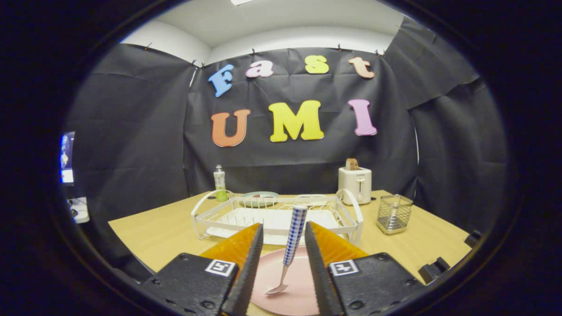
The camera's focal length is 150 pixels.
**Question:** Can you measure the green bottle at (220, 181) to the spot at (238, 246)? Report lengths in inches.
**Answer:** 27.5 in

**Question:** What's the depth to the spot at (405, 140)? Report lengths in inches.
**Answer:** 31.9 in

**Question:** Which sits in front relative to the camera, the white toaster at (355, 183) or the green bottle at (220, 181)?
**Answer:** the white toaster

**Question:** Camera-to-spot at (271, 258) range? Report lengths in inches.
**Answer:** 9.2 in

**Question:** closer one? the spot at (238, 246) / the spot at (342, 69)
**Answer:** the spot at (238, 246)

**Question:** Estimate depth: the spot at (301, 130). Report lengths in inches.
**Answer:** 37.2 in

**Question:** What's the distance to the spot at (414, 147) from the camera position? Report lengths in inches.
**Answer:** 31.1 in

